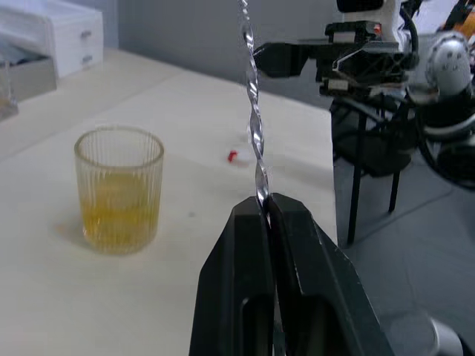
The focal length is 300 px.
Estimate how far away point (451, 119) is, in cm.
31.6
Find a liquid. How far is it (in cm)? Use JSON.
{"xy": [119, 207], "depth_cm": 24.1}
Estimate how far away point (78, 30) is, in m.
0.548
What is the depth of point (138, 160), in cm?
27.4
